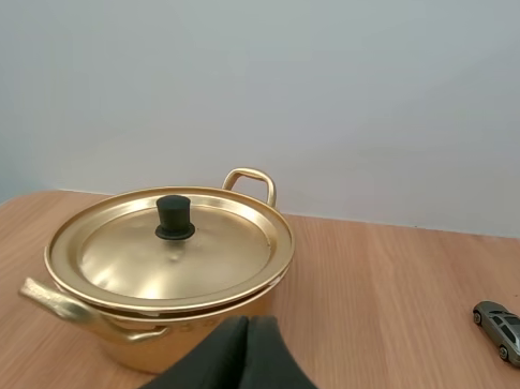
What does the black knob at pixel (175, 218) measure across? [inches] 0.8 inches
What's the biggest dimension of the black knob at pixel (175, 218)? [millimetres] 31 millimetres
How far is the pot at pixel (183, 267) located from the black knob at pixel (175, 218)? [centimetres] 3.7 centimetres
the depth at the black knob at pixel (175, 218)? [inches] 11.0 inches
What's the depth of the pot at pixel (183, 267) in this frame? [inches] 10.3 inches
